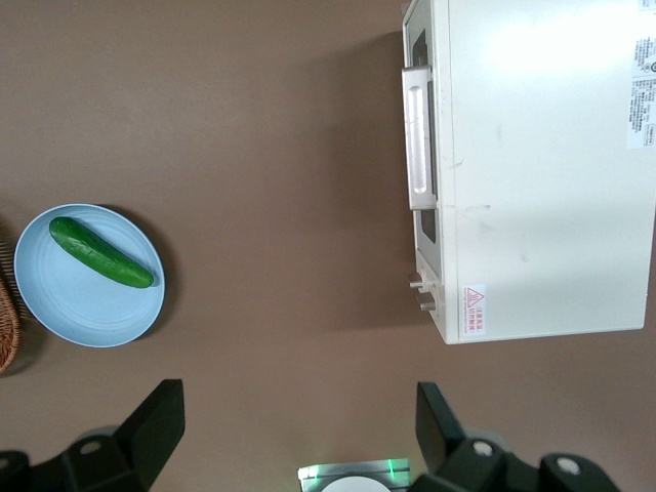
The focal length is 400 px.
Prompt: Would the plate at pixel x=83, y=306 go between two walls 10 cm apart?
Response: nope

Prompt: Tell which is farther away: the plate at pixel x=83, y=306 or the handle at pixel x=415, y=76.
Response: The plate is further away.

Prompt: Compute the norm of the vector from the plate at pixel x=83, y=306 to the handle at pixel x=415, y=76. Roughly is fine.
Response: I get 0.58 m.

